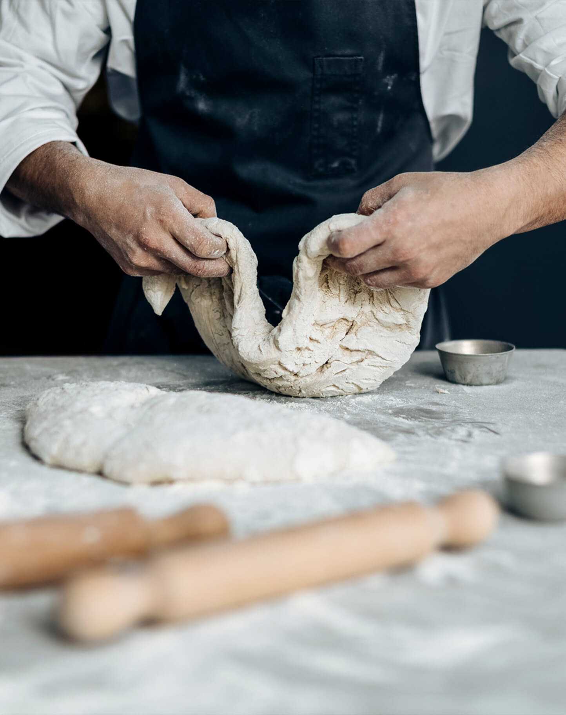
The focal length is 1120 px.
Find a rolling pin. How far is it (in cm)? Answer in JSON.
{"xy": [269, 566], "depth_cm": 67.2}
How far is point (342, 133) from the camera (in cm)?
117.9
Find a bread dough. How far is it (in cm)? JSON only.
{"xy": [190, 436], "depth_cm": 83.8}
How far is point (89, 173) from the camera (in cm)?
106.7
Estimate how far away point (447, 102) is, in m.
1.265
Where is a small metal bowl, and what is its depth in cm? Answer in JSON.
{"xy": [475, 361], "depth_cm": 107.5}
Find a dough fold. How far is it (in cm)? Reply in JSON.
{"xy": [309, 325], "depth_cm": 102.4}
